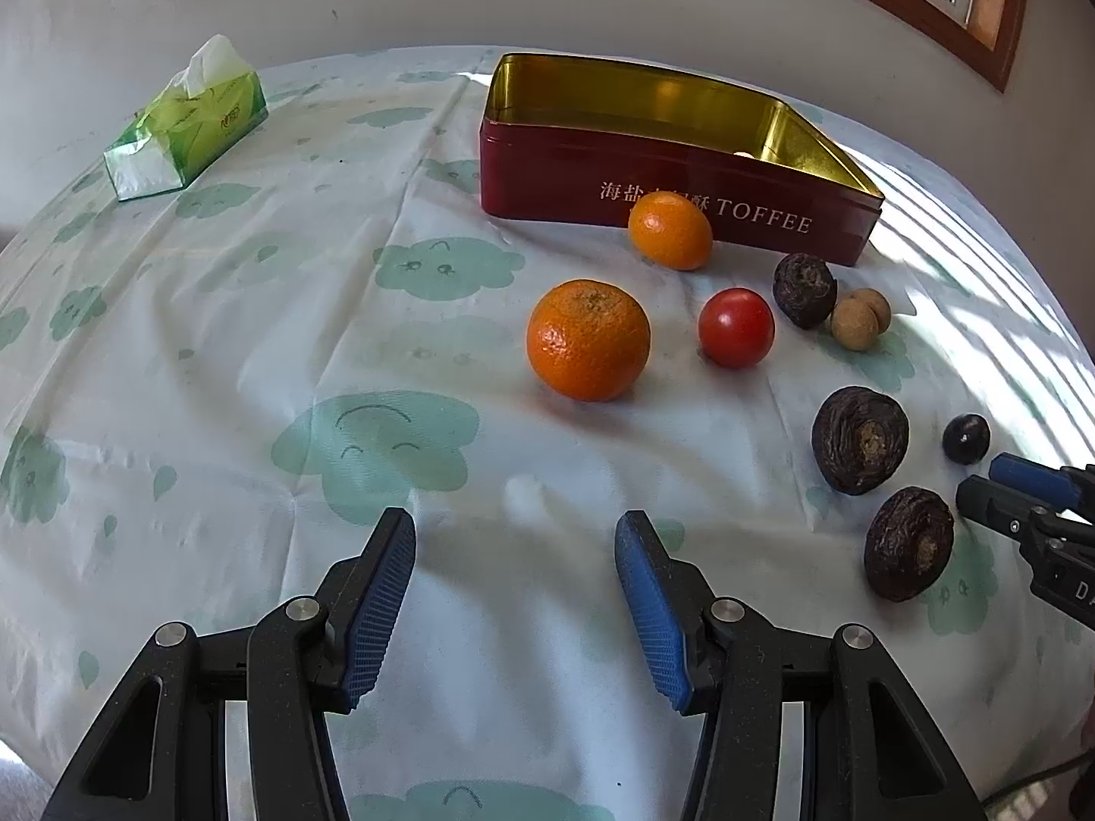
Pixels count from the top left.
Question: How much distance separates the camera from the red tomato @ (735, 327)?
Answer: 0.153m

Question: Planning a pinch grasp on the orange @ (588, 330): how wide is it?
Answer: 0.040m

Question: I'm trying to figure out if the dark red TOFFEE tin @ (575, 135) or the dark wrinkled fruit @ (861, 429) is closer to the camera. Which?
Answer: the dark wrinkled fruit

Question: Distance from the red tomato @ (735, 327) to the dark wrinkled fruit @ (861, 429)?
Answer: 0.060m

